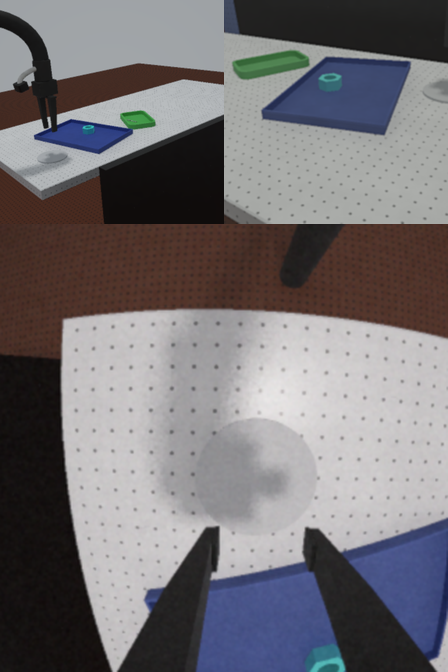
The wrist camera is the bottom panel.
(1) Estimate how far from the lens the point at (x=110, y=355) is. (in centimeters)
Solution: Roughly 22.1 centimeters.
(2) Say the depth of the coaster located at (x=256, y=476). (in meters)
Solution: Looks like 0.230 meters.
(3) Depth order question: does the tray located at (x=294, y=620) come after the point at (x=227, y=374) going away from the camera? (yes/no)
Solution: Yes
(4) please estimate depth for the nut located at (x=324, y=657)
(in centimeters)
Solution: Roughly 24.9 centimeters.
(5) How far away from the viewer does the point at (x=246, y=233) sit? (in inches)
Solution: 33.7 inches or so.
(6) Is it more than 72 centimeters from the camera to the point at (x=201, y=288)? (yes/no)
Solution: Yes
